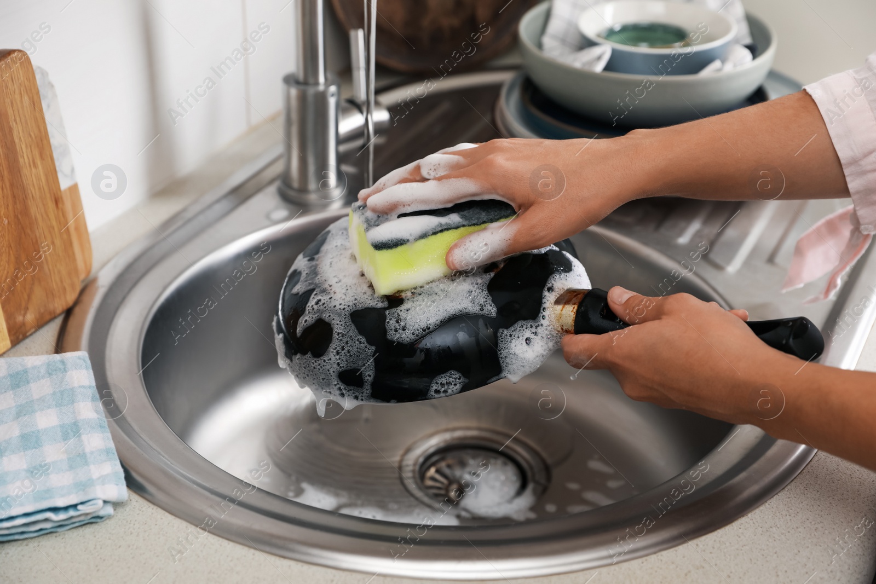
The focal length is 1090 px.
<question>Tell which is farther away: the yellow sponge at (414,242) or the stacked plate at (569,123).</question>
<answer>stacked plate</answer>
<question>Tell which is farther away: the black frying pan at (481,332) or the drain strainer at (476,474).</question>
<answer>drain strainer</answer>
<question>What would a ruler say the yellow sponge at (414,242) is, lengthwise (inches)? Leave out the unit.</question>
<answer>4.0</answer>
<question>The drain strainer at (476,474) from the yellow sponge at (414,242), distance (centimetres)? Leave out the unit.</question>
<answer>25.4</answer>
